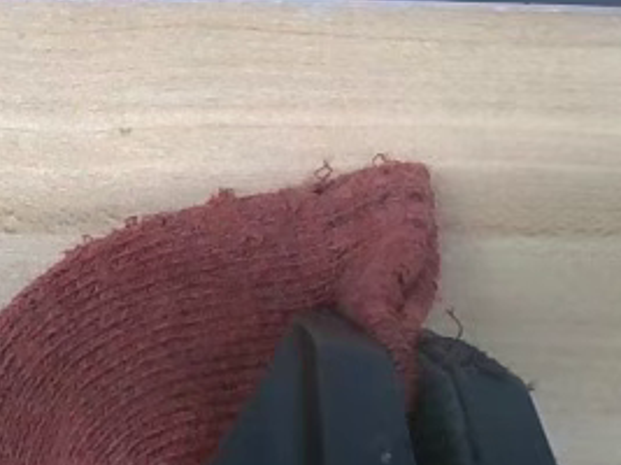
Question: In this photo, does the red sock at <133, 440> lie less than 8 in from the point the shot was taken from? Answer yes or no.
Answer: yes

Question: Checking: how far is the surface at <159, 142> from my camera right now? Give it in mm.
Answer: 113 mm

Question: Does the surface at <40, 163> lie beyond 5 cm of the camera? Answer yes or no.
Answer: yes

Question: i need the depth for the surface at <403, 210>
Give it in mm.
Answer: 108 mm

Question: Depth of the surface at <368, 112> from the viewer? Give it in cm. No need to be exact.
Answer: 12 cm

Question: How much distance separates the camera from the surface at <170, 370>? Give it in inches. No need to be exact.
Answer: 4 in

